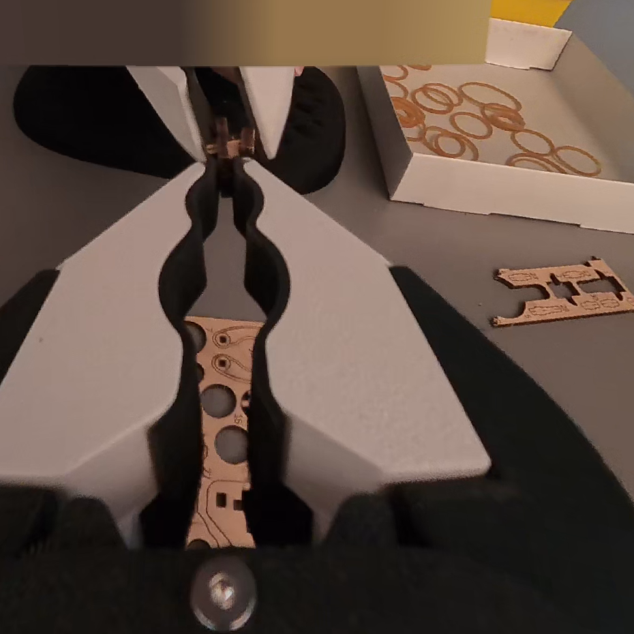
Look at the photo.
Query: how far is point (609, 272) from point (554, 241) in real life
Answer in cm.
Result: 2.8 centimeters
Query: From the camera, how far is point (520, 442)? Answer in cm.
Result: 7.6 centimeters
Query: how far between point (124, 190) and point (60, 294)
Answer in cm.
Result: 18.4 centimeters
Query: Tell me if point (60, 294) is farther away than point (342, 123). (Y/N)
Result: N
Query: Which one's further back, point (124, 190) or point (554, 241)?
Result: point (554, 241)
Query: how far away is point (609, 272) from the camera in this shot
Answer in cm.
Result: 30.4 centimeters
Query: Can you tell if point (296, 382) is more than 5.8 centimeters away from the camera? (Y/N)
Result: Y
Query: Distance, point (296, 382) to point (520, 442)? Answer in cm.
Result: 2.8 centimeters
